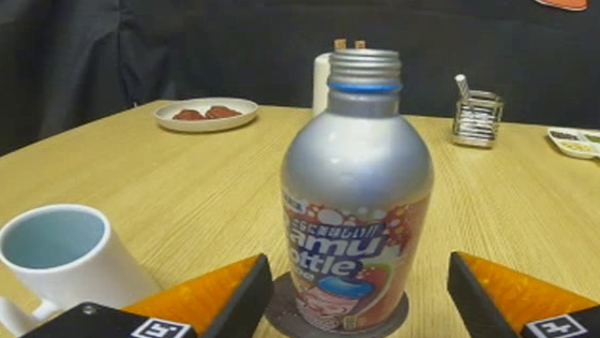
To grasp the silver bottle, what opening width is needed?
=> Approx. 6.6 cm
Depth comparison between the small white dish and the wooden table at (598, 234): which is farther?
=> The small white dish
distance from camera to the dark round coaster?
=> Approx. 19.7 cm
